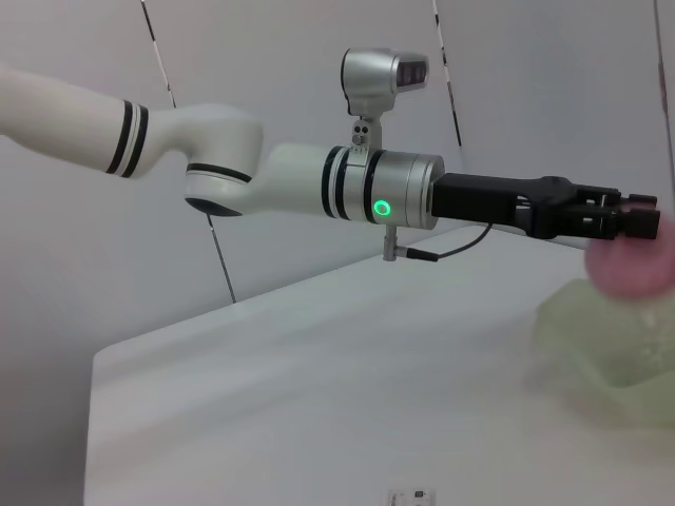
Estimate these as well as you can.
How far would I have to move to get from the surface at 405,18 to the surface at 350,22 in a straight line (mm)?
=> 86mm.
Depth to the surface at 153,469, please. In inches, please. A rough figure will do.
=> 21in.
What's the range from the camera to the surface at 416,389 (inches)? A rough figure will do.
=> 22in.
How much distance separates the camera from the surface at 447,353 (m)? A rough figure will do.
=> 0.61m.
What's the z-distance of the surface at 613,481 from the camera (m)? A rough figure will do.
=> 0.39m.
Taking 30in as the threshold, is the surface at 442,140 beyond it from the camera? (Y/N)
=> Y.
